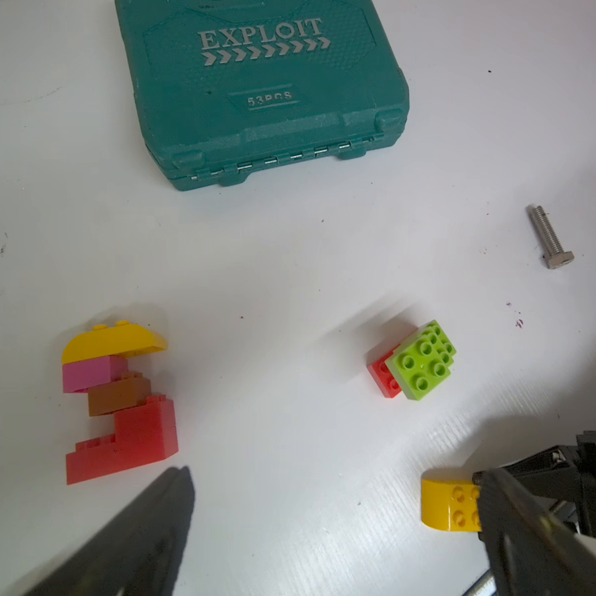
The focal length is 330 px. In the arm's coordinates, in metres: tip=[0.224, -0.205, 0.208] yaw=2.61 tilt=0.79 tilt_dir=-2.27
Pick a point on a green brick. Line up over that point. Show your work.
Green brick: at (421, 361)
Where the gripper would land: (297, 436)
Gap right in the picture ≈ 0.087 m
Gap up in the picture ≈ 0.053 m
Picture right, in the arm's axes = (cos(yaw), sin(yaw)) = (cos(2.61), sin(2.61)) = (-0.862, 0.507)
Picture up, in the arm's axes = (-sin(yaw), cos(yaw)) = (-0.507, -0.862)
Move = gap right × picture right + gap up × picture up = 0.087 × (-0.862, 0.507) + 0.053 × (-0.507, -0.862) = (-0.102, -0.002) m
New position = tip + move = (0.224, -0.205) + (-0.102, -0.002) = (0.122, -0.207) m
Length of the move = √((-0.102)² + (-0.002)²) = 0.102 m
Lined up already (within 0.02 m)? 0.102 ≥ 0.02, so no
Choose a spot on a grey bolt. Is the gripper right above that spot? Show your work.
Grey bolt: at (557, 257)
Where the gripper would land: (297, 436)
Gap right in the picture ≈ 0.256 m
Gap up in the picture ≈ 0.159 m
Picture right, in the arm's axes = (cos(yaw), sin(yaw)) = (cos(2.61), sin(2.61)) = (-0.862, 0.507)
Picture up, in the arm's axes = (-sin(yaw), cos(yaw)) = (-0.507, -0.862)
Move = gap right × picture right + gap up × picture up = 0.256 × (-0.862, 0.507) + 0.159 × (-0.507, -0.862) = (-0.301, -0.007) m
New position = tip + move = (0.224, -0.205) + (-0.301, -0.007) = (-0.077, -0.212) m
Length of the move = √((-0.301)² + (-0.007)²) = 0.301 m
Lined up (within 0.02 m)? 0.301 ≥ 0.02, so no
